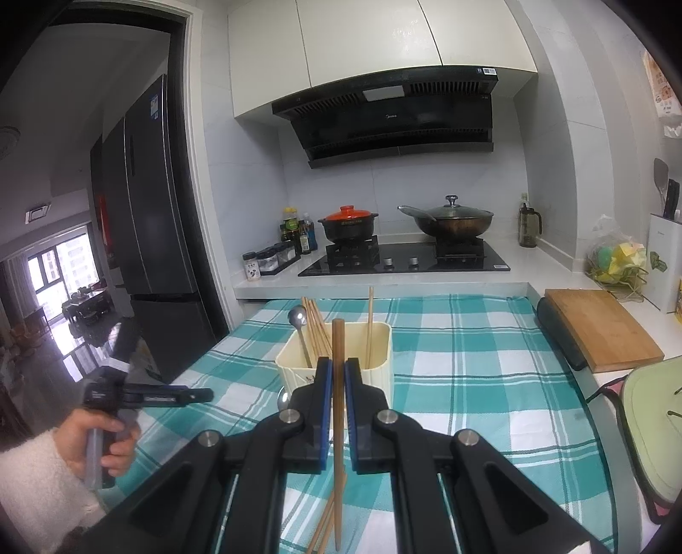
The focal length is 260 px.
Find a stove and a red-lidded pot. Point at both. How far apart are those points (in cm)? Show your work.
Stove: at (368, 256), depth ≈ 100.1 cm
Red-lidded pot: at (346, 226), depth ≈ 97.2 cm
Offset in the image plane ≈ 14.1 cm
Depth offset = 100.1 - 97.2 = 2.9 cm
Total distance = √(offset in the image plane² + depth offset²) = √(14.1² + 2.9²) = 14.4 cm
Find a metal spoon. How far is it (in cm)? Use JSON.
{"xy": [297, 314], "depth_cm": 44.6}
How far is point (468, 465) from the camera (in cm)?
5.3
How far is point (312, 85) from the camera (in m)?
0.744
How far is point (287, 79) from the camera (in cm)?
75.3
